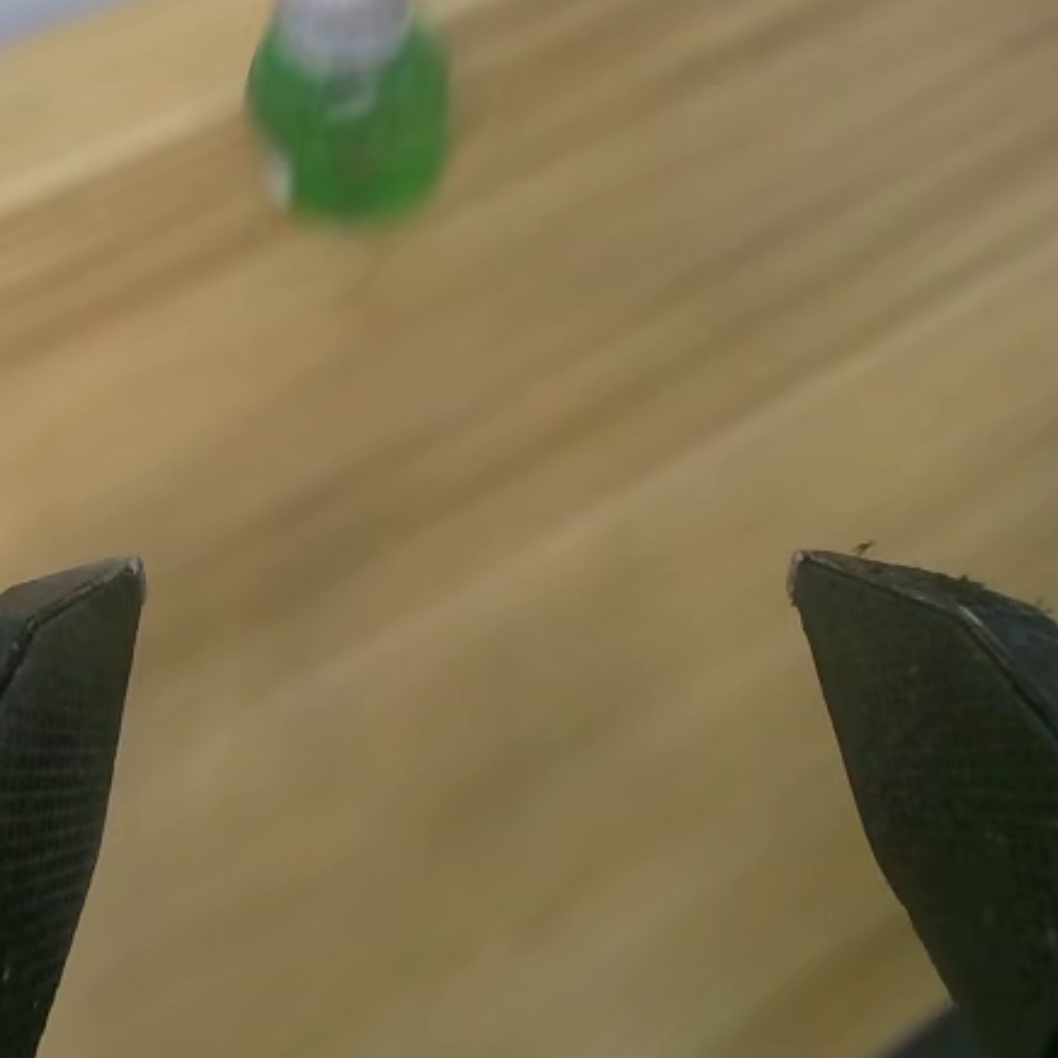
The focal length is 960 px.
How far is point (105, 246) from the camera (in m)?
0.227
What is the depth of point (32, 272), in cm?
22.7
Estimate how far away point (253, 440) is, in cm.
20.2
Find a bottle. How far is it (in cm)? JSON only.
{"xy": [350, 74], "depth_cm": 18.9}
